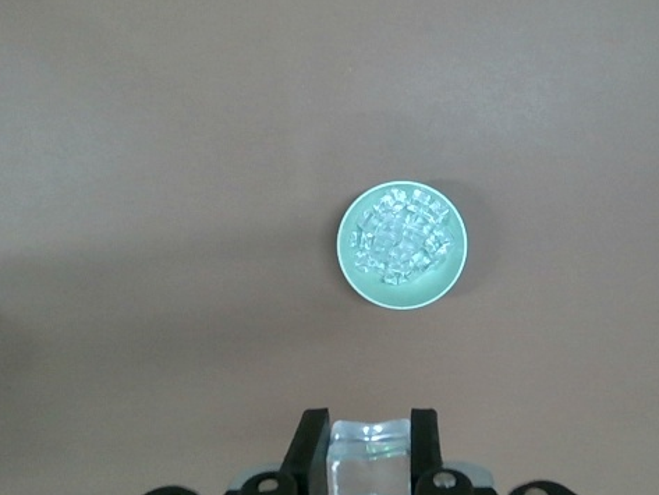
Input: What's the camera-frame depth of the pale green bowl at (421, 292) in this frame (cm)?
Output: About 58.3 centimetres
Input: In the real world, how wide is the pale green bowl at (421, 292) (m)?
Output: About 0.135 metres
